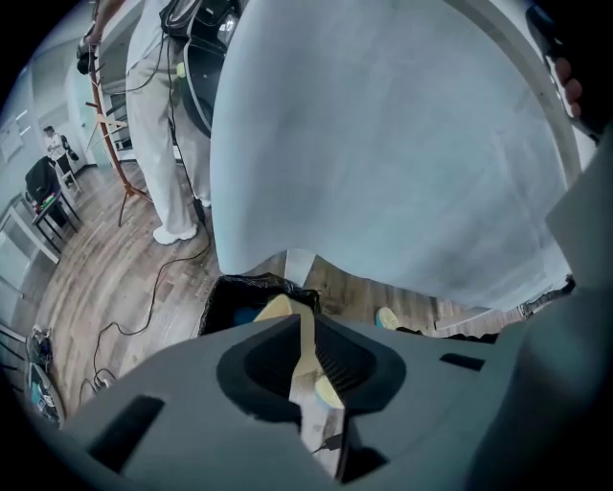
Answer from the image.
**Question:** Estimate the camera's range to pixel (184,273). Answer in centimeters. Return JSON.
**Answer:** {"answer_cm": 63.6}

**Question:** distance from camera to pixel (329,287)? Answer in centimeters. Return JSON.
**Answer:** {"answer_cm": 67.7}

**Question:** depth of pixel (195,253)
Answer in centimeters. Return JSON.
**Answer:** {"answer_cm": 71.8}

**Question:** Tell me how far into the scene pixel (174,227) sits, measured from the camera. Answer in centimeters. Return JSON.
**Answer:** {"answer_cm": 66.8}

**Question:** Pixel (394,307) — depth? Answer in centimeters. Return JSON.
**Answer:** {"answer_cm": 66.9}

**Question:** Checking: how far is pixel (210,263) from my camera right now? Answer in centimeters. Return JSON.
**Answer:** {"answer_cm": 70.7}

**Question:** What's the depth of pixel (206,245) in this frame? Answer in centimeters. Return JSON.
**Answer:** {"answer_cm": 76.2}

